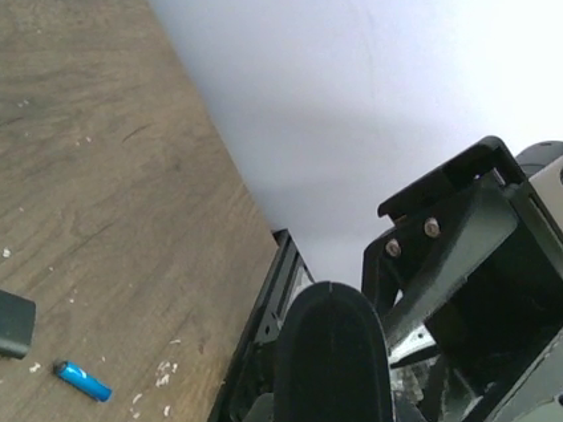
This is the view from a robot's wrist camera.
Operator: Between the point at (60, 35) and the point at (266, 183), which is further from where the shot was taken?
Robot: point at (266, 183)
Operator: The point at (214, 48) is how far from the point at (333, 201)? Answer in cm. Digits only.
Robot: 29.0
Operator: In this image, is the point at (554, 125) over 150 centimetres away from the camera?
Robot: No
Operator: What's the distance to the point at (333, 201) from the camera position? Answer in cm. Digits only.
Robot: 83.5
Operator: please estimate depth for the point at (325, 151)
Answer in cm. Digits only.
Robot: 80.5
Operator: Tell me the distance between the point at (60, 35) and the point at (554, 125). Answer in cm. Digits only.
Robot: 64.3
